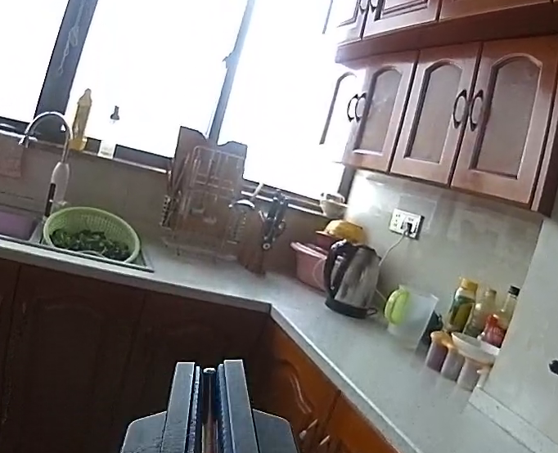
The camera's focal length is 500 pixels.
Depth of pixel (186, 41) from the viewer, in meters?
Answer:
1.968 meters
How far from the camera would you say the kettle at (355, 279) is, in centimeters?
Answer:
160.8 centimeters
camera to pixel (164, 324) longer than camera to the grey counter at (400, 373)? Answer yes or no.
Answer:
yes
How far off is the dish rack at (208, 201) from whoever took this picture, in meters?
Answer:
1.738 meters
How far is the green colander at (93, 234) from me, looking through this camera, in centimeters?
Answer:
153.5 centimeters
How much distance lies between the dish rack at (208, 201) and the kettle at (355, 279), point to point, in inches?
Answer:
22.4 inches
